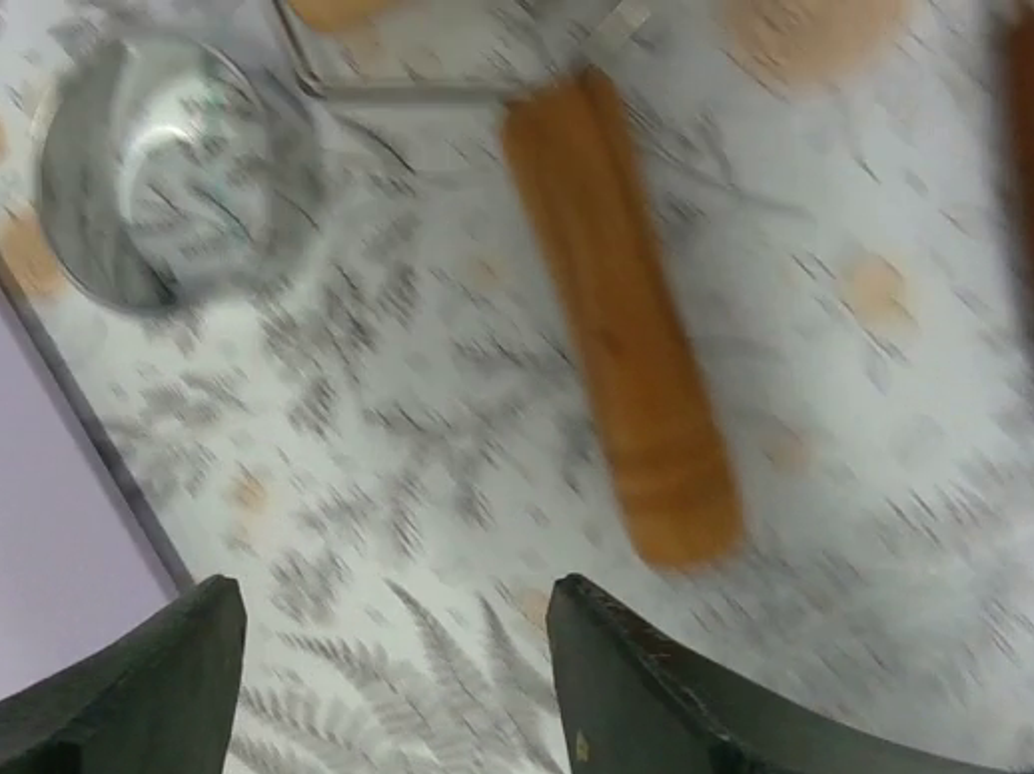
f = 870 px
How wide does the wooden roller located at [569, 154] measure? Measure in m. 0.024
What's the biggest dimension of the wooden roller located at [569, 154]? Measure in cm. 11.3
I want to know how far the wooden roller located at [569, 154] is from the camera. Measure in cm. 18.8
